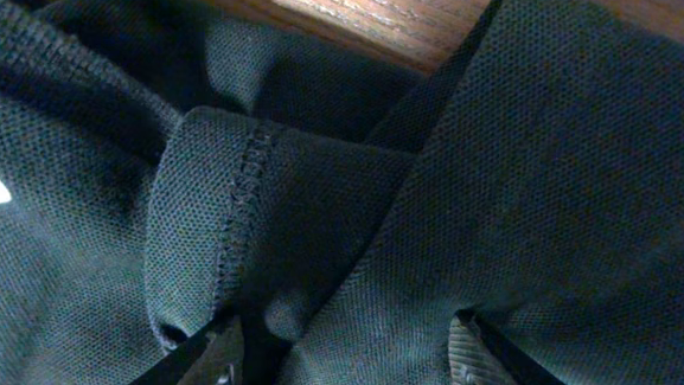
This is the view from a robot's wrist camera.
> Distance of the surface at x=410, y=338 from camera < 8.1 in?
Yes.
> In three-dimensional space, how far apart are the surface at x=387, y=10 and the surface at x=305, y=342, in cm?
9 cm.
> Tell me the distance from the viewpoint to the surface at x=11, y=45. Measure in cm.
9 cm.
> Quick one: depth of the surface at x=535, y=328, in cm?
9 cm.
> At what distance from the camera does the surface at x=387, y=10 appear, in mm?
100 mm.
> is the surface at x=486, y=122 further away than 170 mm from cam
No.
